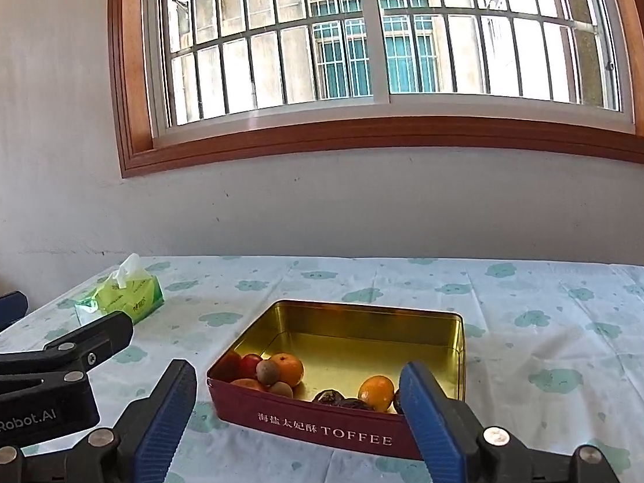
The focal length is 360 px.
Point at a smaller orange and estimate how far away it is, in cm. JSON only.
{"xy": [291, 366], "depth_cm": 36.7}
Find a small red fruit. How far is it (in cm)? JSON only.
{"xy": [248, 364], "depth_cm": 38.2}
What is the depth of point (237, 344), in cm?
38.5
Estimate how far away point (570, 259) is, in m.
0.672
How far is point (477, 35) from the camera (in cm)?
74.2
